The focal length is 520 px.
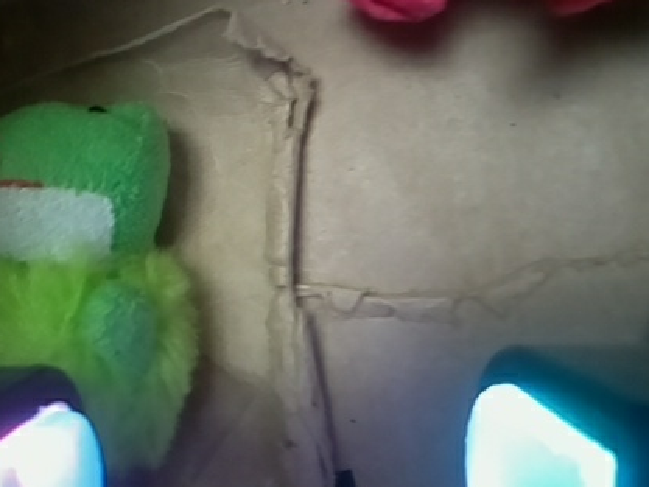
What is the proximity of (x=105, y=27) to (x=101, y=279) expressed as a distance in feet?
0.218

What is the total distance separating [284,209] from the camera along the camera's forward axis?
110mm

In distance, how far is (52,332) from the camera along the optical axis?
3.25 inches

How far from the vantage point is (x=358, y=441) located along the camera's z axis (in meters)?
0.107

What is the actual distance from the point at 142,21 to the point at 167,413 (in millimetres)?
89

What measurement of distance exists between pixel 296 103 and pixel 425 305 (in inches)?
1.98

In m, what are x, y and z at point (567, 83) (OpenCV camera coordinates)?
(0.047, -0.031, 0.102)

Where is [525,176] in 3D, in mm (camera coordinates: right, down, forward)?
(39, -13, 104)

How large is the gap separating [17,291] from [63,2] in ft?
0.231

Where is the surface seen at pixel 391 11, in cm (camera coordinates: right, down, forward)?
(1.2, -4.1, 8.9)

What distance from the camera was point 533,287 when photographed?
4.05 inches

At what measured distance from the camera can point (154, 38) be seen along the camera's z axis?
0.116 meters

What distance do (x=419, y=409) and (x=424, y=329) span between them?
0.016 m

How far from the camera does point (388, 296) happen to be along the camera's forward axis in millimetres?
108

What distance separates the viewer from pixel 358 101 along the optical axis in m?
0.110

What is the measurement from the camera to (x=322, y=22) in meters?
0.111

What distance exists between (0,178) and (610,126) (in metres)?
0.115

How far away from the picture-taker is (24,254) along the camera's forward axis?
0.087 metres
